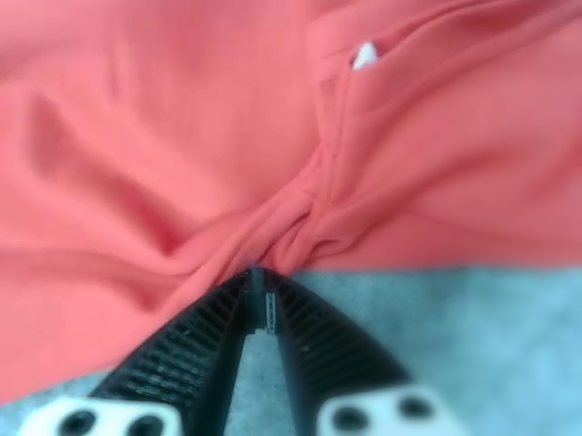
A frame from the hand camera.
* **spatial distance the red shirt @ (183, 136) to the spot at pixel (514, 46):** 0.105 m
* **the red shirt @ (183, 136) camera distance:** 0.129 m
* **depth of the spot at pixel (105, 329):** 0.135 m
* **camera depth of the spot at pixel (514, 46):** 0.126 m
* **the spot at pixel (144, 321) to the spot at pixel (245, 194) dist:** 0.052 m
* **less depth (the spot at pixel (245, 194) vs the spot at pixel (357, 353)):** the spot at pixel (357, 353)
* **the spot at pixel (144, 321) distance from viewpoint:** 0.133 m
